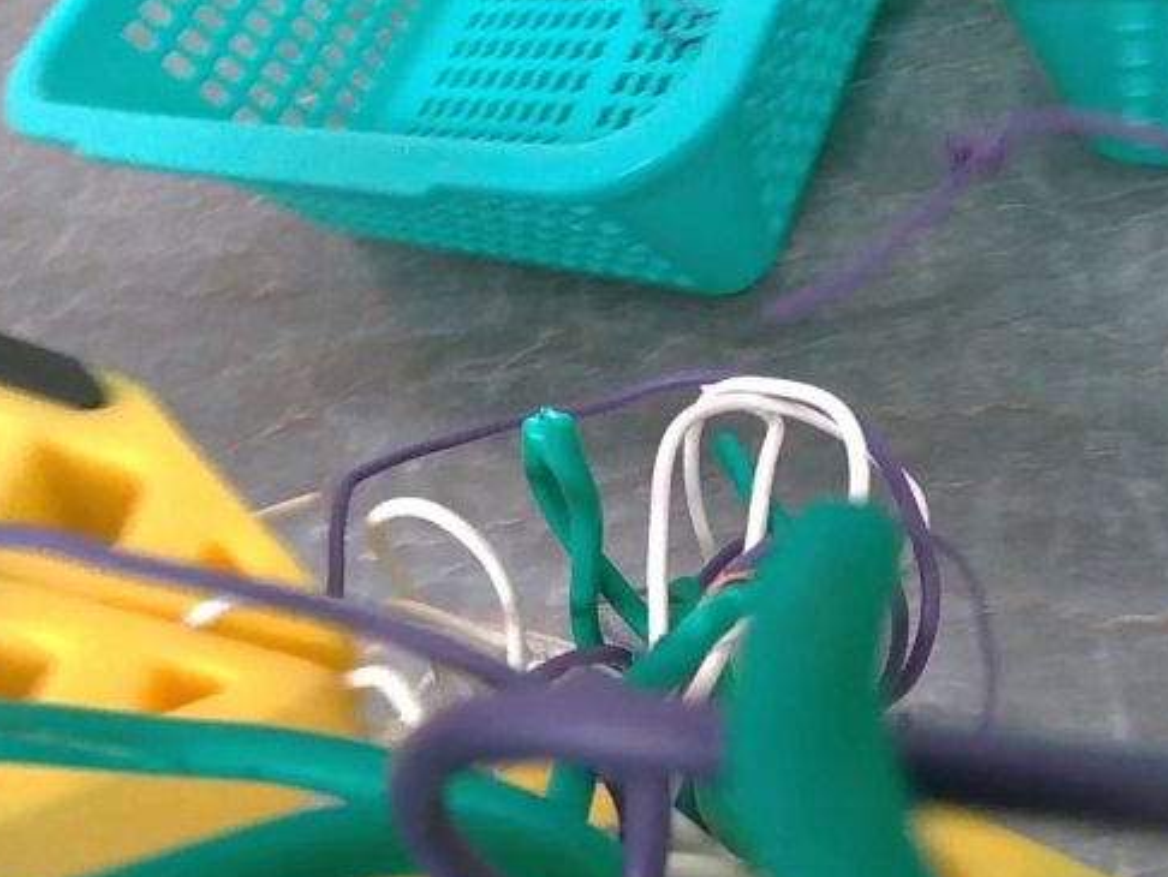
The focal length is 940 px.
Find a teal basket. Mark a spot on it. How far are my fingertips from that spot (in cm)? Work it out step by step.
Where the fingertips would meet: at (712, 787), depth ≈ 9.3 cm
Teal basket: at (328, 39), depth ≈ 36.0 cm
Ahead = object depth - fingertip depth = 36.0 - 9.3 = 26.7 cm
Right of the fingertips ≈ -14.8 cm
Down from the fingertips ≈ -18.8 cm
Straight-line distance = √(ahead² + right² + down²) = √(26.7² + (-14.8)² + (-18.8)²) = 35.9 cm
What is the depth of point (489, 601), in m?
0.275
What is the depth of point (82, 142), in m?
0.261
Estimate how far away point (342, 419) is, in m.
0.328
